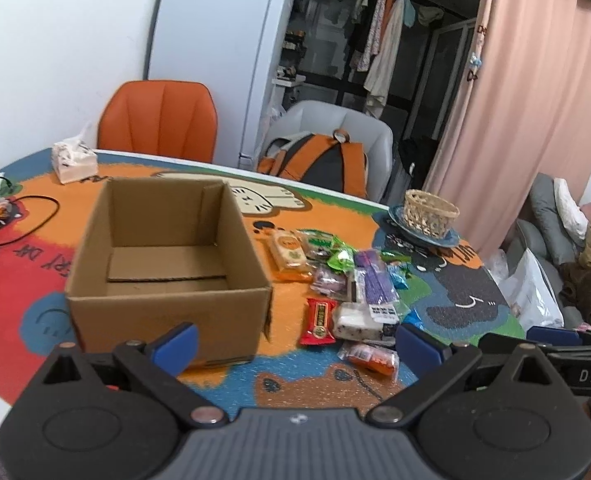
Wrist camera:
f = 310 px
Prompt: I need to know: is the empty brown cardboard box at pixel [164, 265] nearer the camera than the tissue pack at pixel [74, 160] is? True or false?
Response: true

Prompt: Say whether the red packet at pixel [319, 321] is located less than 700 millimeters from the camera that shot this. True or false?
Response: true

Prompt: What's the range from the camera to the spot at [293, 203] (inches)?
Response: Roughly 24.1 inches.

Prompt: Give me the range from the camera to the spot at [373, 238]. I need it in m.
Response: The depth is 0.557 meters.

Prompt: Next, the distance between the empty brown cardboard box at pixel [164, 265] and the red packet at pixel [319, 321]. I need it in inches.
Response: 8.0 inches

